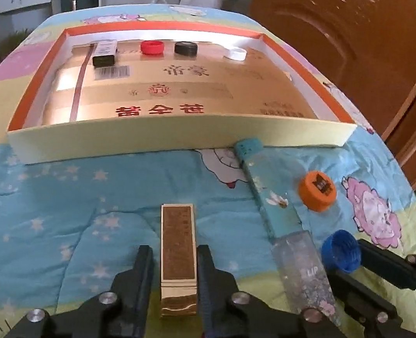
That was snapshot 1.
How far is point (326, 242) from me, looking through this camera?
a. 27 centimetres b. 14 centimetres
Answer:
b
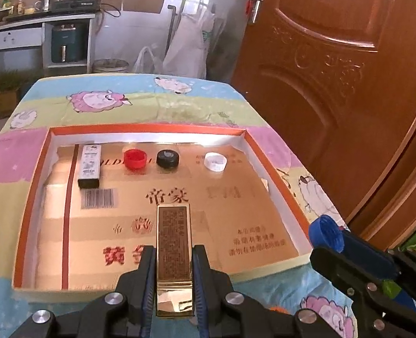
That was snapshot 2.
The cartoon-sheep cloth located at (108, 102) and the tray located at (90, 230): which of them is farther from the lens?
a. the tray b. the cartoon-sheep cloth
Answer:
b
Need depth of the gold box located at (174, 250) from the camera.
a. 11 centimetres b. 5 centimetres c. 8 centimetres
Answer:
a
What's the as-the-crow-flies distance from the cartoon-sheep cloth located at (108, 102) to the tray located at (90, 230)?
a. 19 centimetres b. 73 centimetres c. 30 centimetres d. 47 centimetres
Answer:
c
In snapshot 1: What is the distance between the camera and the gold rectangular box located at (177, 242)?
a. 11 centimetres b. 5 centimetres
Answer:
a
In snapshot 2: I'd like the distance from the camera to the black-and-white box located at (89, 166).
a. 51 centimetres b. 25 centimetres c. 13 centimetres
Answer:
b
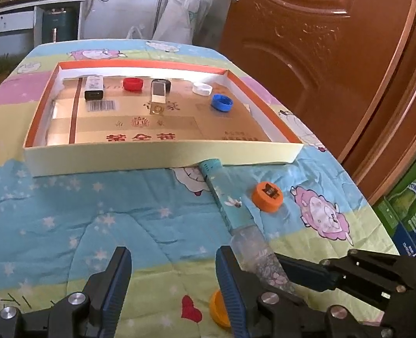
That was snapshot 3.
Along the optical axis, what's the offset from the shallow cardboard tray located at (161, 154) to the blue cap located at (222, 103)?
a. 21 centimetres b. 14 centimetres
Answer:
b
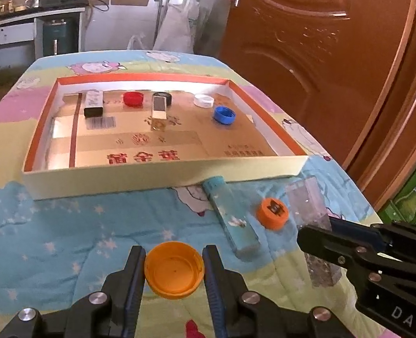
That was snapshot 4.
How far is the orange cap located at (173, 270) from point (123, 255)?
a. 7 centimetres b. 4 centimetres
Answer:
a
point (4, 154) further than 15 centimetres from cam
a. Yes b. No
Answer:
a
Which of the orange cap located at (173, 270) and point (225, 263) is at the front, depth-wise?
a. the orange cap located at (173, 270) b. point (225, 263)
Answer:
a
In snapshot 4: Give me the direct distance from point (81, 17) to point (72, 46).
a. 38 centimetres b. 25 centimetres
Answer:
b
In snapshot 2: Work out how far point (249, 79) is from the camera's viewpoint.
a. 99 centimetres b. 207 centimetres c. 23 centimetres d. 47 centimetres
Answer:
a
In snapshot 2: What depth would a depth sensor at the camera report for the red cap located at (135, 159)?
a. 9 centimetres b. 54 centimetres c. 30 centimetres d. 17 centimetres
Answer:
c
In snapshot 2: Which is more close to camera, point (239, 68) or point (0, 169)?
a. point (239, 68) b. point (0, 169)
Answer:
b
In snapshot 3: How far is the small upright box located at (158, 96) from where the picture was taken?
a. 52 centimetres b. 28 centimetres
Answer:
b
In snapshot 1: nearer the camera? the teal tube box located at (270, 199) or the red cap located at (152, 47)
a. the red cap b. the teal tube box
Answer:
b
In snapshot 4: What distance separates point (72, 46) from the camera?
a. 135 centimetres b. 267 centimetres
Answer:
a
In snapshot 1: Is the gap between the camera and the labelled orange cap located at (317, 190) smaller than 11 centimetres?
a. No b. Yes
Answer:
a
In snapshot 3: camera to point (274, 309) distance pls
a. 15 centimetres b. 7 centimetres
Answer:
b
